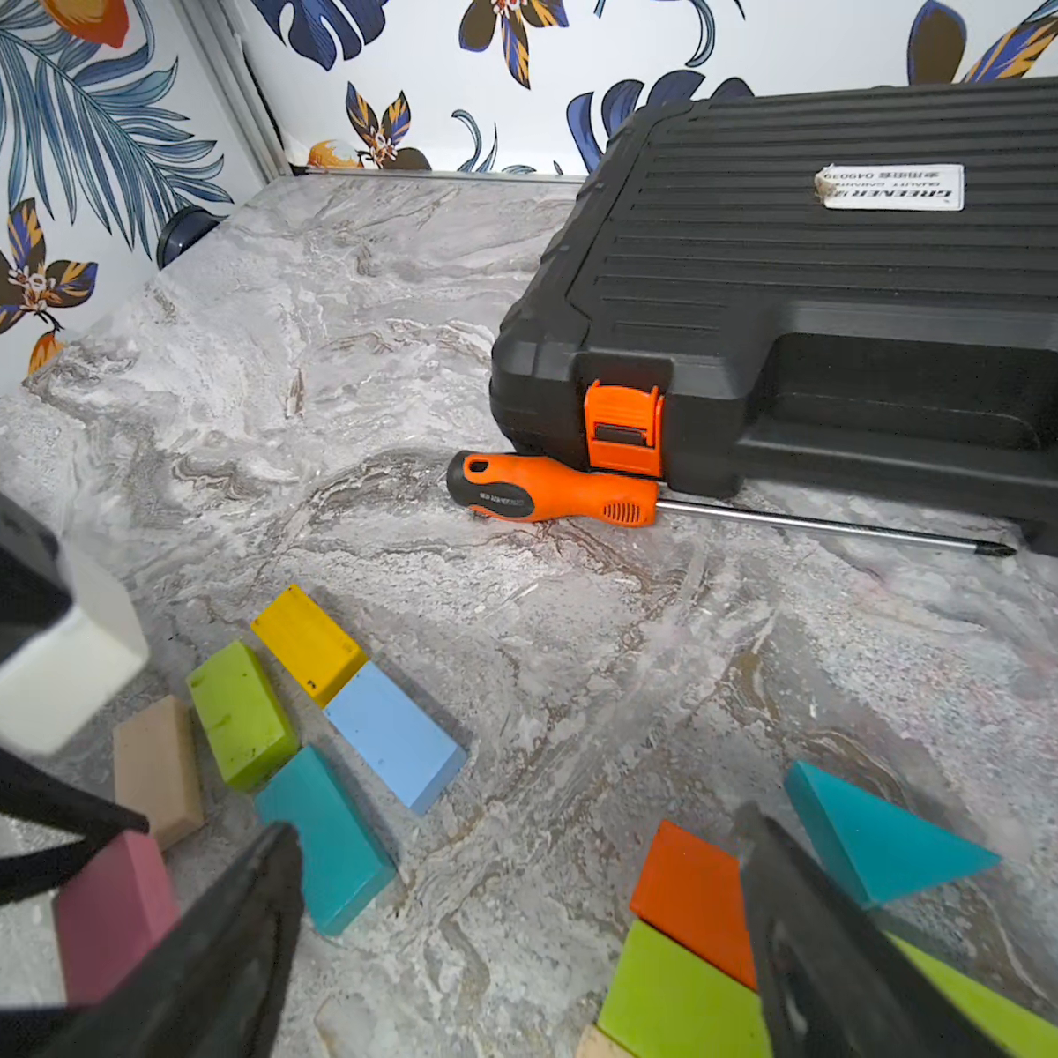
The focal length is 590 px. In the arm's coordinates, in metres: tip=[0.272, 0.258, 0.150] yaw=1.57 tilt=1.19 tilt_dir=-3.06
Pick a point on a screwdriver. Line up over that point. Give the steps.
Screwdriver: at (551, 490)
Where the gripper would land: (602, 968)
Offset right in the image ≈ -0.010 m
Offset up in the image ≈ 0.178 m
Image right, in the arm's axes = (cos(yaw), sin(yaw)) = (cos(1.57), sin(1.57)) = (0.001, 1.000)
Image up, in the arm's axes = (-sin(yaw), cos(yaw)) = (-1.000, 0.001)
Move = offset right × image right + offset up × image up = -0.010 × (0.001, 1.000) + 0.178 × (-1.000, 0.001) = (-0.178, -0.010) m
New position = tip + move = (0.272, 0.258) + (-0.178, -0.010) = (0.094, 0.248) m
Distance to move = √((-0.178)² + (-0.010)²) = 0.178 m
Lined up before moving (within 0.02 m)? 0.178 ≥ 0.02, so no
